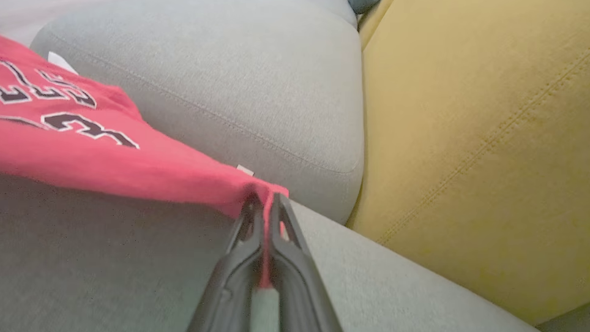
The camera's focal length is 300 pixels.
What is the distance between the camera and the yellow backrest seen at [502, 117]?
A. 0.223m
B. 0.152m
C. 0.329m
C
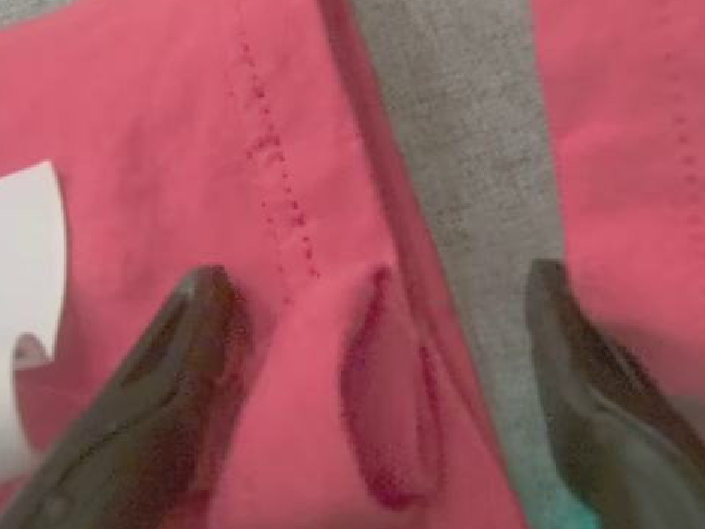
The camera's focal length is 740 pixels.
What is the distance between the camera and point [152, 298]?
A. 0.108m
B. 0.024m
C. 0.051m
A
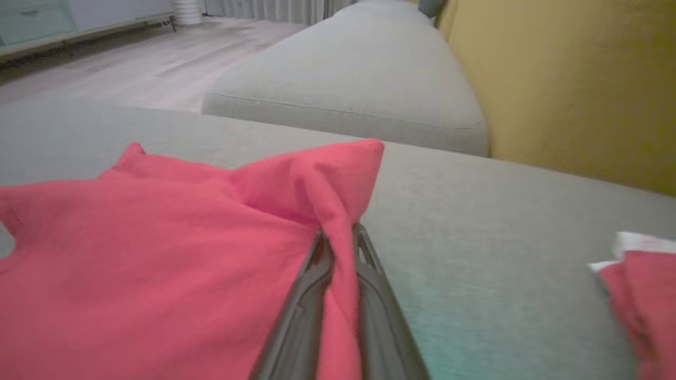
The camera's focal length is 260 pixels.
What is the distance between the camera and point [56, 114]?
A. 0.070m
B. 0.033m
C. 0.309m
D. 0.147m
C
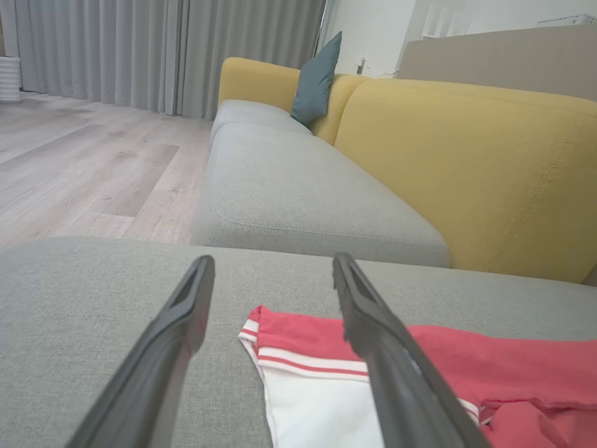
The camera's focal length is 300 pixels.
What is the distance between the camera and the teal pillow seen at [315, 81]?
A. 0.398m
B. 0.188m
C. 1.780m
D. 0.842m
C
